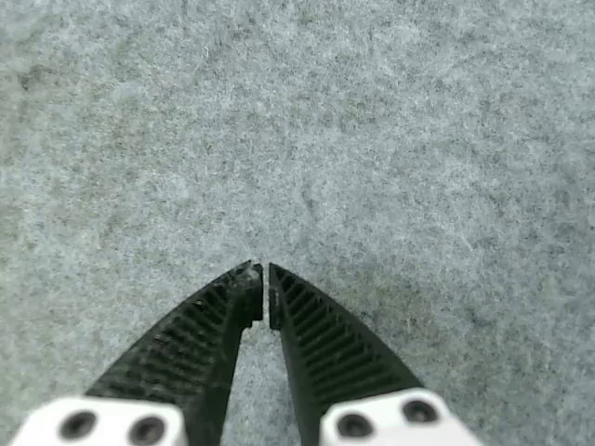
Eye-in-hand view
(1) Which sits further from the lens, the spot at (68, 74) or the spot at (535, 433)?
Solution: the spot at (68, 74)
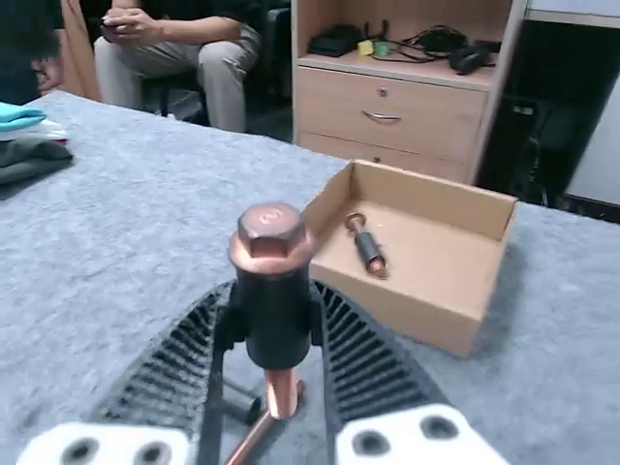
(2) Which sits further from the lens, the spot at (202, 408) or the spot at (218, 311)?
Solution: the spot at (218, 311)
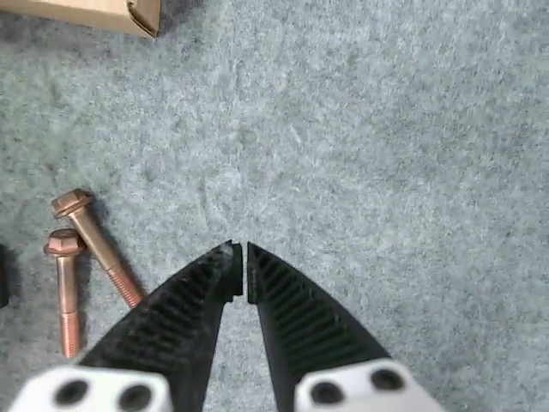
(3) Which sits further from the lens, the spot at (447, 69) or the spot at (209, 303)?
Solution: the spot at (447, 69)
